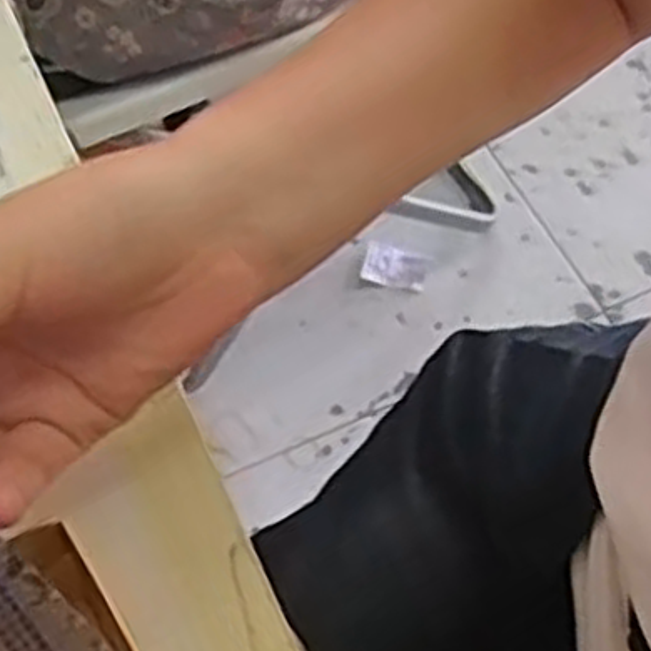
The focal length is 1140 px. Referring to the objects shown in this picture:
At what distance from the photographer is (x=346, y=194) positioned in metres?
0.322

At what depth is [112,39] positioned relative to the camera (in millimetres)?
784

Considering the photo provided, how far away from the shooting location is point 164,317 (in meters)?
0.291

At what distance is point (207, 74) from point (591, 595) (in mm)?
522

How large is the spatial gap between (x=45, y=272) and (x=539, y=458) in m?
0.284

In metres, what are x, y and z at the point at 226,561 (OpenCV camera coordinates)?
(-0.028, 0.065, 0.316)

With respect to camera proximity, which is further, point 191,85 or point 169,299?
point 191,85

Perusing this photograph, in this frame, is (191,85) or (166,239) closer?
(166,239)

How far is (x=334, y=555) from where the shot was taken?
1.749 ft

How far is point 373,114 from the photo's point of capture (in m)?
0.329

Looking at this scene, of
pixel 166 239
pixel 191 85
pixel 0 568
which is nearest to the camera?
pixel 0 568

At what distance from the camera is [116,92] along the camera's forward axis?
31.69 inches

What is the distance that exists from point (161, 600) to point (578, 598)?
195 millimetres

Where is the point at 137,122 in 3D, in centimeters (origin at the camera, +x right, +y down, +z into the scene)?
(-13.6, -14.6, 82.4)

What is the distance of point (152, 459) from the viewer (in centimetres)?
33.2

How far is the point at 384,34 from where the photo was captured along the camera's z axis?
34.8 cm

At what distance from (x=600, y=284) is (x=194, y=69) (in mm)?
578

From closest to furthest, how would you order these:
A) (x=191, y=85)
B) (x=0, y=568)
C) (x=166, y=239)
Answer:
(x=0, y=568) < (x=166, y=239) < (x=191, y=85)

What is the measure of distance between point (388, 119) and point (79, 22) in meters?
0.499

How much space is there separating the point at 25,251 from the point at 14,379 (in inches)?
1.72

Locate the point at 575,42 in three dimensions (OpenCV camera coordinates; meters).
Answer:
(0.084, -0.095, 0.384)

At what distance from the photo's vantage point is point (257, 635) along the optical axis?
0.305 m
